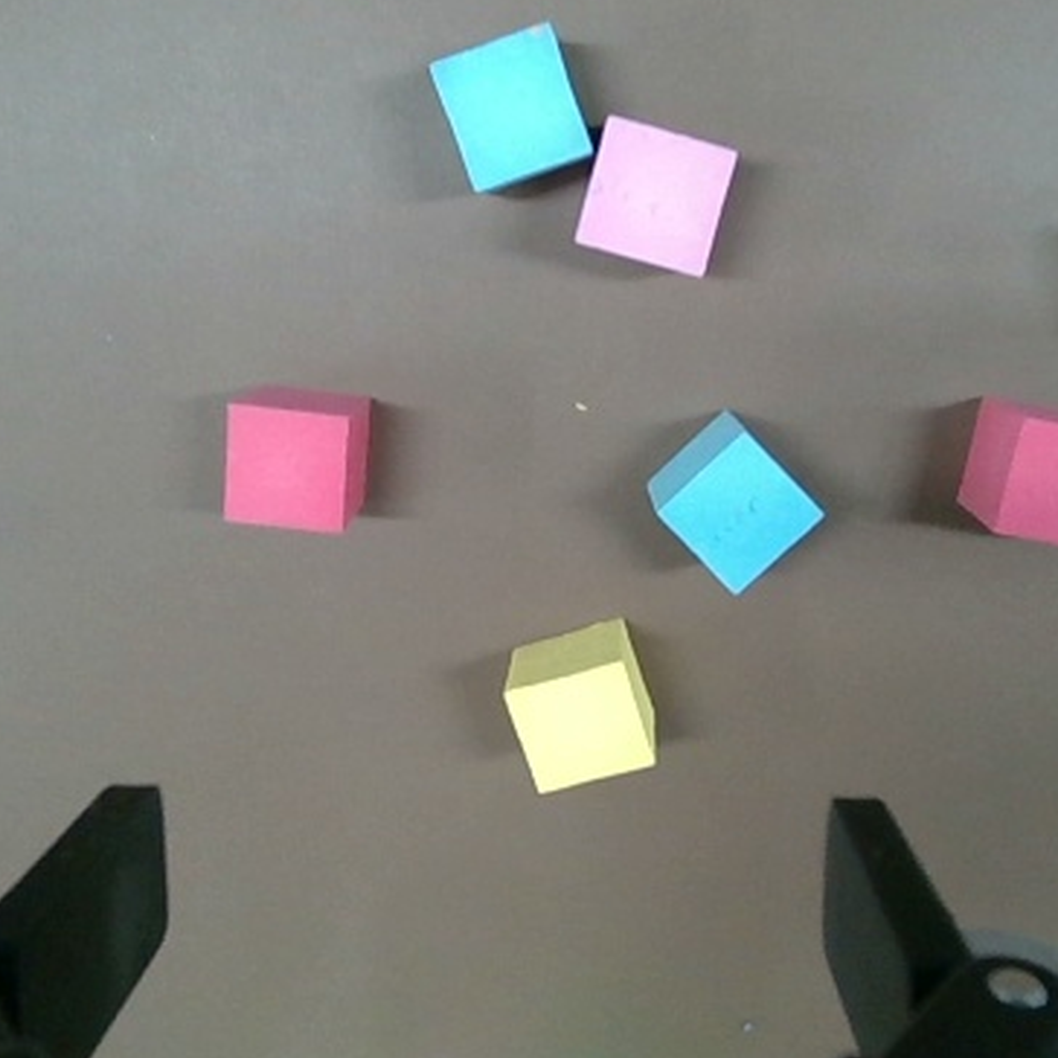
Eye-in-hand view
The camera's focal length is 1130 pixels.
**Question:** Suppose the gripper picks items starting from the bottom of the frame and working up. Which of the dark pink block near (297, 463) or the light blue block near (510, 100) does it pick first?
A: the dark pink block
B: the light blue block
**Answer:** A

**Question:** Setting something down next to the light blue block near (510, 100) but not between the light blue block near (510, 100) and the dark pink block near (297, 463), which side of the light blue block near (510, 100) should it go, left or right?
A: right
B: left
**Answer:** A

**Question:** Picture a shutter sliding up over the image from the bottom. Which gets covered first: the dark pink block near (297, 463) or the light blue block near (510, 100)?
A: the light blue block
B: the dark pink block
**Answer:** B

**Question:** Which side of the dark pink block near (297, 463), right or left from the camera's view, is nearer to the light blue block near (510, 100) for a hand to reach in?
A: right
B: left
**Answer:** A

